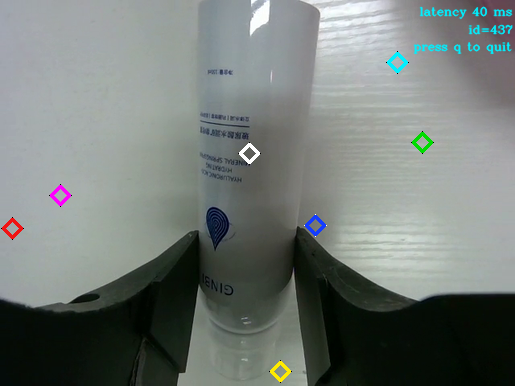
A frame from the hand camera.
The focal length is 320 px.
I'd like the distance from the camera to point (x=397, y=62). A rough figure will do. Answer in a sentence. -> I'd estimate 14 centimeters.
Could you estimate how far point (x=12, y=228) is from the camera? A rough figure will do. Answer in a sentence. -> It's 18 centimeters away.
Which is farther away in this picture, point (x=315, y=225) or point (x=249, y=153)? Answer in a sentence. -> My answer is point (x=315, y=225).
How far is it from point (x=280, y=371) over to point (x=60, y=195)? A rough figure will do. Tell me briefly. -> approx 17 centimeters
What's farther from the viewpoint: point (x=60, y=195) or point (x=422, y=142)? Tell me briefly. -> Farther: point (x=60, y=195)
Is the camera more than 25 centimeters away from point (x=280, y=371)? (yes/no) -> no
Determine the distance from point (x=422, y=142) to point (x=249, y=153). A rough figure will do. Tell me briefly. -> Roughly 9 centimeters.
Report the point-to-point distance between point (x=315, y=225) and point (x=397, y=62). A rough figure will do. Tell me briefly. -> Around 8 centimeters, point to point.
